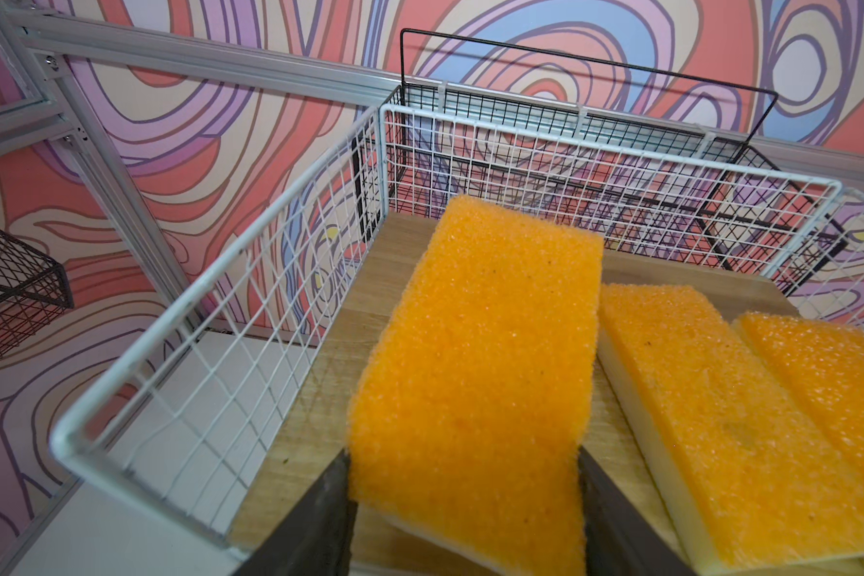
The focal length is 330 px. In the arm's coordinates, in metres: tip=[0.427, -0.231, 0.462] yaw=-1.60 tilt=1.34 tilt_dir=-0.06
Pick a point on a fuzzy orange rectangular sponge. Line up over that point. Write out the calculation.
Fuzzy orange rectangular sponge: pixel (767, 499)
Spot straight below the gripper: (459, 467)
Error right in the image ≈ 0.105 m
Error up in the image ≈ -0.001 m
Image right, in the arm's axes = (cos(yaw), sin(yaw)) = (cos(-1.60), sin(-1.60)) = (-0.029, -1.000)
Image up, in the arm's axes = (-sin(yaw), cos(yaw)) = (1.000, -0.029)
Move = error right · image right + error up · image up = 0.105 · (-0.029, -1.000) + (-0.001) · (1.000, -0.029) = (-0.004, -0.105) m
New position = tip + move = (0.427, -0.231) + (-0.004, -0.105) = (0.423, -0.336) m
Length of the move = √((-0.004)² + (-0.105)²) = 0.105 m
Already lined up (within 0.02 m)? 0.105 ≥ 0.02, so no
